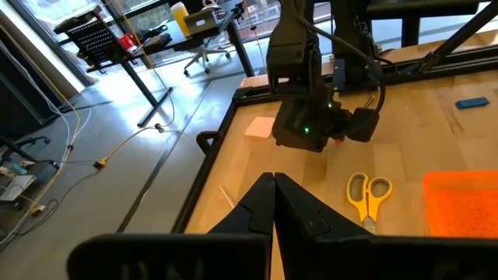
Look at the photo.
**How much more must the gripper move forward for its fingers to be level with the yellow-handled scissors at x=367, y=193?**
Close to 0.298 meters.

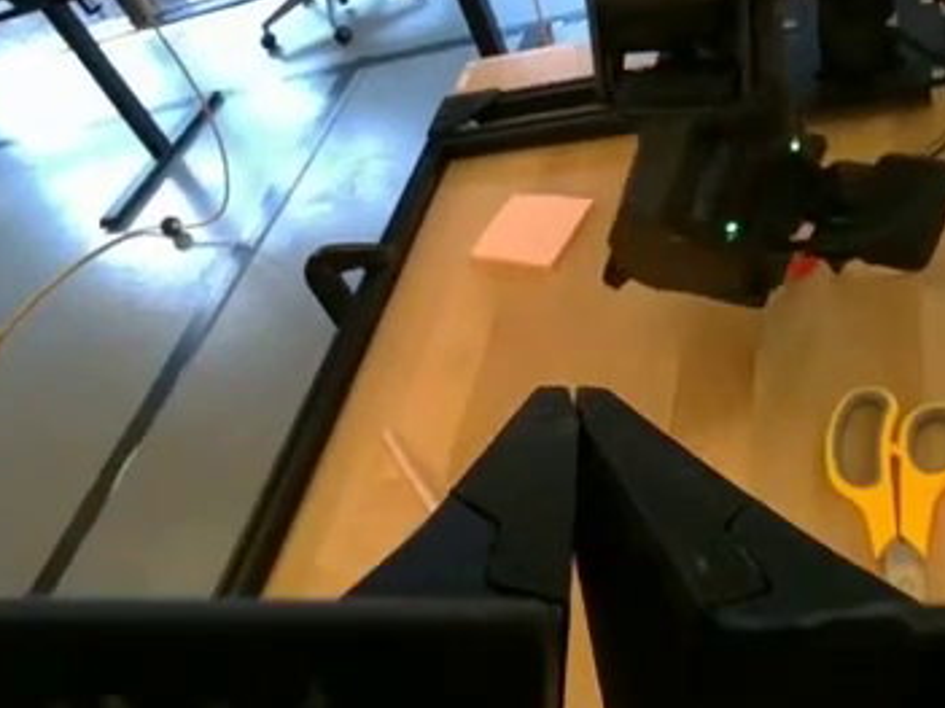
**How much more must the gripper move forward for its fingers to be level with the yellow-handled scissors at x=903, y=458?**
Close to 0.294 meters.

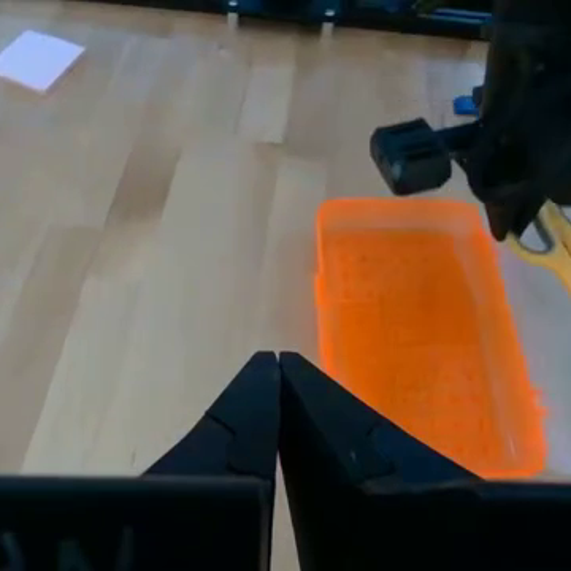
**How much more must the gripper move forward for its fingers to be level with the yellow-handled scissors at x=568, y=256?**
Close to 0.231 meters.

